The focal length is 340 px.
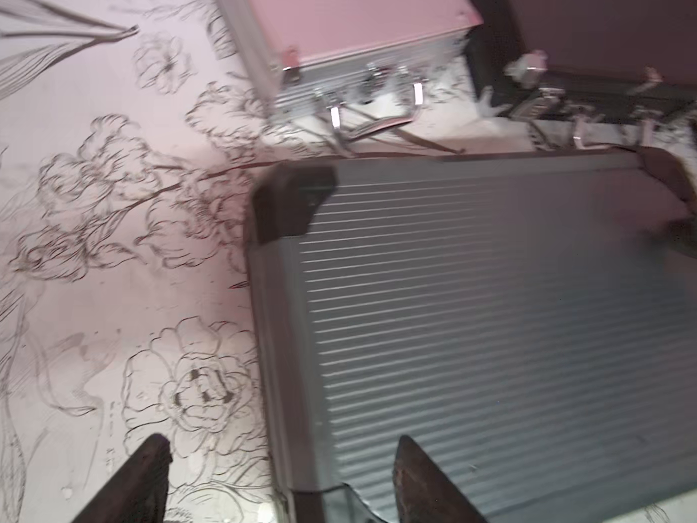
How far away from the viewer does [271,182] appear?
18.6cm

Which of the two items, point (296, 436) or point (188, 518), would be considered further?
point (188, 518)

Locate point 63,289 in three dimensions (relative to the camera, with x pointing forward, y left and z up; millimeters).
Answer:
(209, 204, -19)

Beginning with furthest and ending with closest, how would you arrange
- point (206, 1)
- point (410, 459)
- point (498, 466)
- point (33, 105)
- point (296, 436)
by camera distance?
1. point (206, 1)
2. point (33, 105)
3. point (498, 466)
4. point (296, 436)
5. point (410, 459)

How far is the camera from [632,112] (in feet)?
1.44

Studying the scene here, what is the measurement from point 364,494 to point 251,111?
288 millimetres

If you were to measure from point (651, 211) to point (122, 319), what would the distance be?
1.250 ft

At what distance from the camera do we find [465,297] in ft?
0.68

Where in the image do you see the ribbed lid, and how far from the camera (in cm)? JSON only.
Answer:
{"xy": [520, 333], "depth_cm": 21.3}

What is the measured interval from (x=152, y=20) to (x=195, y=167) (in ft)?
0.50

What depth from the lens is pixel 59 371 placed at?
0.20 m

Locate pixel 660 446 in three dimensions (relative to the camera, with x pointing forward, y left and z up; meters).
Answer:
(0.223, -0.167, -0.095)

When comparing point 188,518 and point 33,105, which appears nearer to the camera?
point 188,518

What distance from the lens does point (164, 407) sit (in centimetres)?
21.5

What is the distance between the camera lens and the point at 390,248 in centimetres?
19.9

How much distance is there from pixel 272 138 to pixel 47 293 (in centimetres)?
21.4

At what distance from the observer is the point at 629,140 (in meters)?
0.47

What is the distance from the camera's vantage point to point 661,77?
15.98 inches
